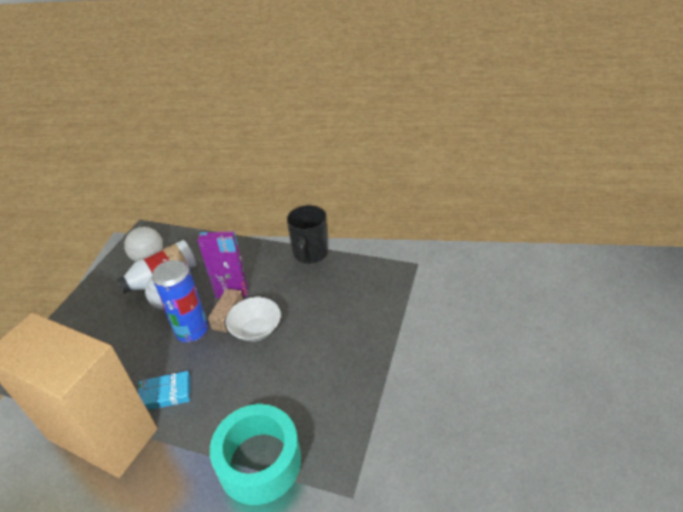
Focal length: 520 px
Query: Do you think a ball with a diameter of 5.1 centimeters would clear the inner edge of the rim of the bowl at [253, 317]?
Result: yes
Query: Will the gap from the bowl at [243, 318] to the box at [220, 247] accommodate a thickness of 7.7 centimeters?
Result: no
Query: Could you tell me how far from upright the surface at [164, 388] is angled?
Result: 90°
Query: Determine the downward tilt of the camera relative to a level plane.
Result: 42°
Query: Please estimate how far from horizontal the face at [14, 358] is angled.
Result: 0°
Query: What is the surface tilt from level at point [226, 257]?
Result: 90°
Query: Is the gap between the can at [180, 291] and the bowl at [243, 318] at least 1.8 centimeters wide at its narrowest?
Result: yes
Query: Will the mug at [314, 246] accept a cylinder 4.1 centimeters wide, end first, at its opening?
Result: yes
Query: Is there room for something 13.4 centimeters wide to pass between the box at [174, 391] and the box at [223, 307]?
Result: no
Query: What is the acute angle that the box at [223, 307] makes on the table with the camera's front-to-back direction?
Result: 19°
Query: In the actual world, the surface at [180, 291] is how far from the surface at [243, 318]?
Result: 12.7 centimeters
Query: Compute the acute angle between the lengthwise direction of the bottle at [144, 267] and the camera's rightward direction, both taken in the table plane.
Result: 37°
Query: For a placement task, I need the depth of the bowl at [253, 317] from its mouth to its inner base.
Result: 2.8 centimeters
